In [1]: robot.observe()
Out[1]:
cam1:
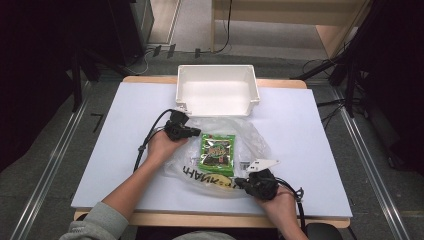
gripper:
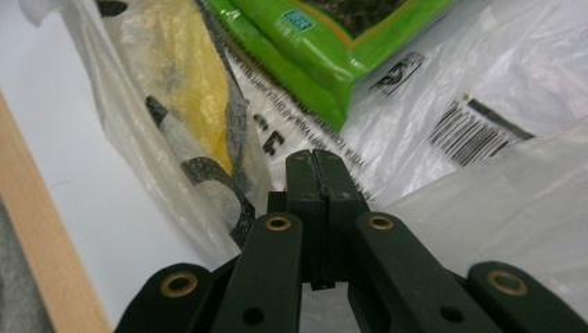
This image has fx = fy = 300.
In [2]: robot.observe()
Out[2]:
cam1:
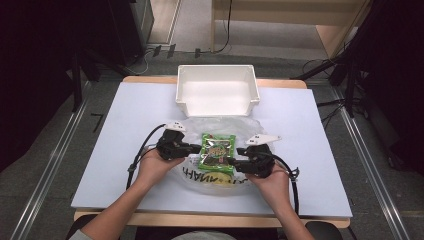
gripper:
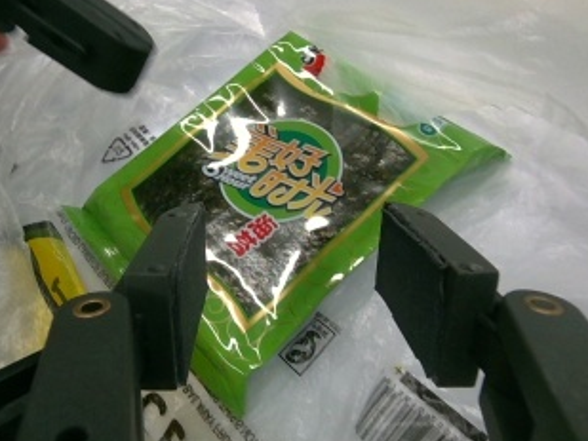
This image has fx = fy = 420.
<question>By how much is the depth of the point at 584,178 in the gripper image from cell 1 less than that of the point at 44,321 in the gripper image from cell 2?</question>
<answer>2.5 centimeters</answer>
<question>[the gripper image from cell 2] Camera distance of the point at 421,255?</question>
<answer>8.1 centimeters</answer>
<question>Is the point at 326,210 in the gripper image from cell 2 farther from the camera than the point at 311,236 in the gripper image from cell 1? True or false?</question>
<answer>true</answer>
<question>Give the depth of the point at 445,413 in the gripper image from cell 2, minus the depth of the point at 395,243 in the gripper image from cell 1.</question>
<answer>7.0 centimeters</answer>
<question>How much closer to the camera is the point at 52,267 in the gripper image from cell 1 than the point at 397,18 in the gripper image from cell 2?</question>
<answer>11.0 centimeters</answer>
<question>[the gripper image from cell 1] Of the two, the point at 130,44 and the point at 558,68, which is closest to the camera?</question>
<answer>the point at 558,68</answer>
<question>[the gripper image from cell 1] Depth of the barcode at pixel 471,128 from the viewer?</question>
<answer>11.1 centimeters</answer>
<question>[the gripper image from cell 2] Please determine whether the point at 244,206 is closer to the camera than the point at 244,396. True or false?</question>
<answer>false</answer>
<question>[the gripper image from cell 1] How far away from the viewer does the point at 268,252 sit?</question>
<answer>6.1 centimeters</answer>
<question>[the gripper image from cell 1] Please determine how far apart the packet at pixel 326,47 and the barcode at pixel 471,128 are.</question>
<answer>6.1 centimeters</answer>
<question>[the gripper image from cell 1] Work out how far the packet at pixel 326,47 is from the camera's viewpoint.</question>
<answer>11.4 centimeters</answer>
